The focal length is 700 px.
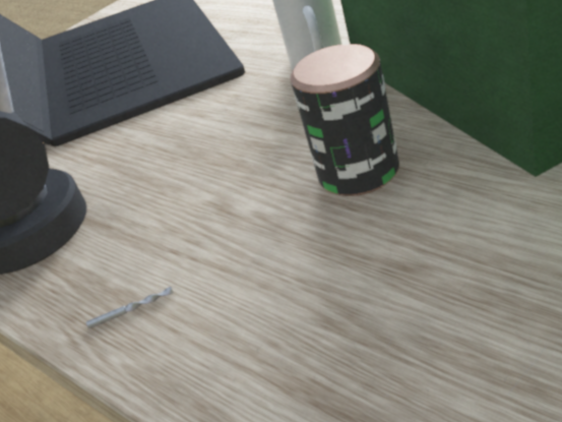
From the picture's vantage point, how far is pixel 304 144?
2.240 feet

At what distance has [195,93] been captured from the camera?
829mm

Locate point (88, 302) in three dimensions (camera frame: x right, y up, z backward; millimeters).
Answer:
(-156, -74, -579)

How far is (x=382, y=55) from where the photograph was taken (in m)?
0.712

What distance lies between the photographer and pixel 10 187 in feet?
1.989

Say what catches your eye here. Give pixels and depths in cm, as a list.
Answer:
- mug (305,15): 73.7 cm
- can (347,119): 54.7 cm
- laptop (113,66): 92.7 cm

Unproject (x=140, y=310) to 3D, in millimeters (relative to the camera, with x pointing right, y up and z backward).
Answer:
(-109, -78, -555)

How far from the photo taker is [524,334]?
44.2cm

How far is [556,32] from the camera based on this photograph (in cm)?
49.2

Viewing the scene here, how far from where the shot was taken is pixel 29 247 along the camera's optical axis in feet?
2.057

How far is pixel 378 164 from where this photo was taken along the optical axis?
1.899 ft

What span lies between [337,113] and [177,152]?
24.5 cm
